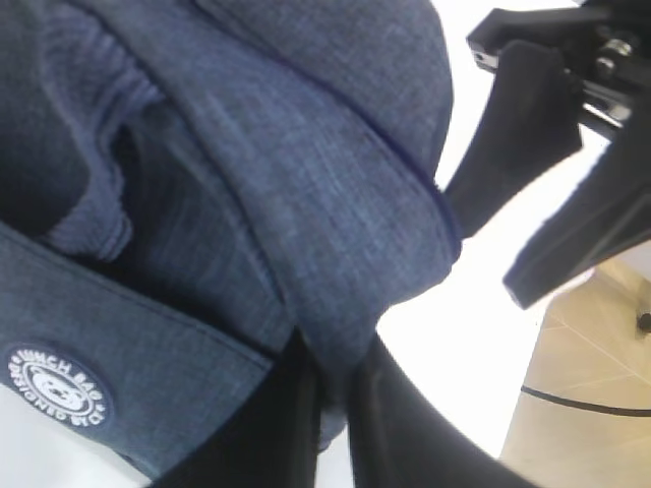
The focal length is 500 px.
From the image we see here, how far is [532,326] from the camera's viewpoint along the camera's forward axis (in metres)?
0.331

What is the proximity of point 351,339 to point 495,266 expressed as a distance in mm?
264

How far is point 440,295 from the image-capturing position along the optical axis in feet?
0.997

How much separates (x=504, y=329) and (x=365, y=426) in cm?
26.4

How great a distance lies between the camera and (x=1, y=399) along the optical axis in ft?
0.584

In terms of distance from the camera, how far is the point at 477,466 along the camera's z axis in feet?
0.209

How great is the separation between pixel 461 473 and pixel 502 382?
0.878 feet

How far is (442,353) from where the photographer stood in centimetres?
29.2

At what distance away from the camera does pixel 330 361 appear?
0.096m

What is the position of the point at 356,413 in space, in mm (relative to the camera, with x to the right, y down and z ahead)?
(5, 31, 84)

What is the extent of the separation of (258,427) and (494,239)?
29.9 cm

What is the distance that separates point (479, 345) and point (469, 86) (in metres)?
0.198

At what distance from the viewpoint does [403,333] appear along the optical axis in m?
0.282

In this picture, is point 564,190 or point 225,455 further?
point 564,190

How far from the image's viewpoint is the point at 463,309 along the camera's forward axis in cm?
30.8

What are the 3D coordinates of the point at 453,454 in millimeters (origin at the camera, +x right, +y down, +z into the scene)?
(17, 30, 67)

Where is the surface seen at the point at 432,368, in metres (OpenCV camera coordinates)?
(0.059, 0.079, 0.285)

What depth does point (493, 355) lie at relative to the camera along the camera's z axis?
1.013 feet

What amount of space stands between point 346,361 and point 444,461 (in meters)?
0.033
